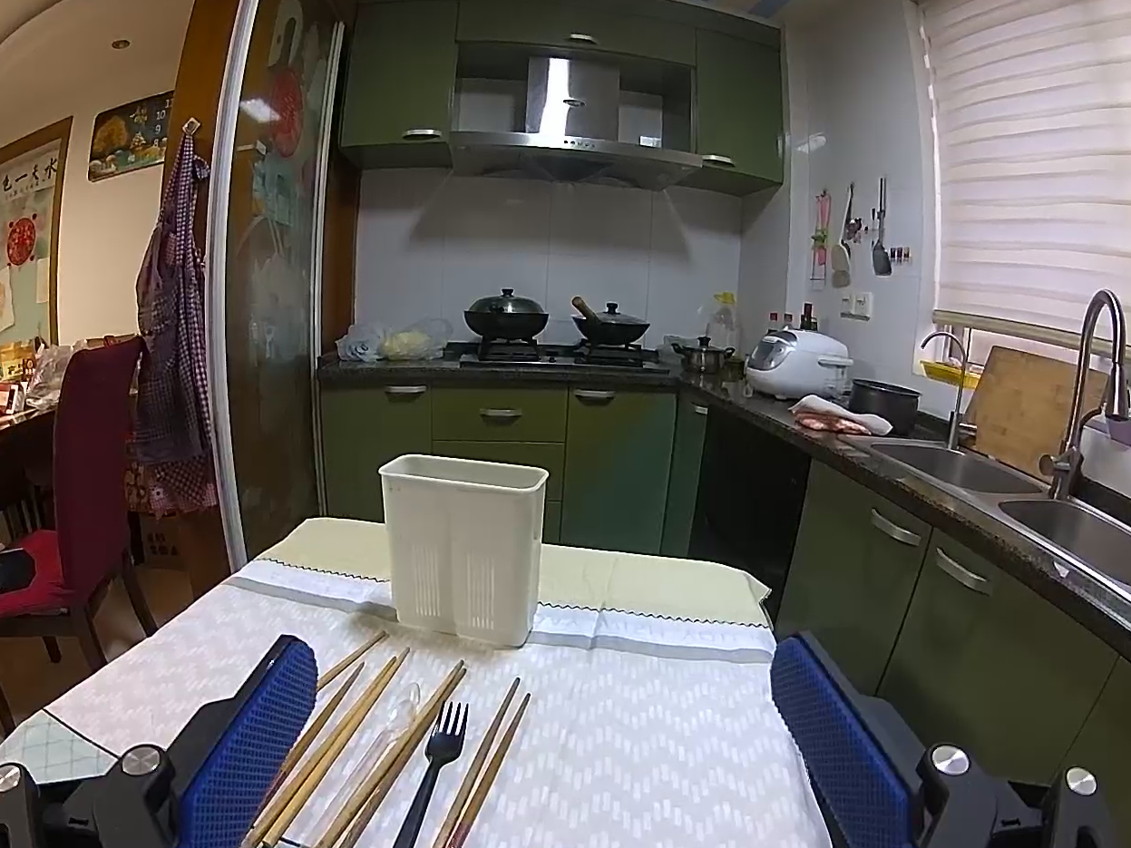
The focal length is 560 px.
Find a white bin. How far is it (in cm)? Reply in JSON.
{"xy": [463, 521], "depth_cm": 47.5}
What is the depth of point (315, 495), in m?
1.953
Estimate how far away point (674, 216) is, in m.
2.283
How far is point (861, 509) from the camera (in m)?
0.932
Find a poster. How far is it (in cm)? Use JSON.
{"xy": [131, 137], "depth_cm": 181.8}
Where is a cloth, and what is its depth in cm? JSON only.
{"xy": [170, 432], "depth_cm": 123.8}
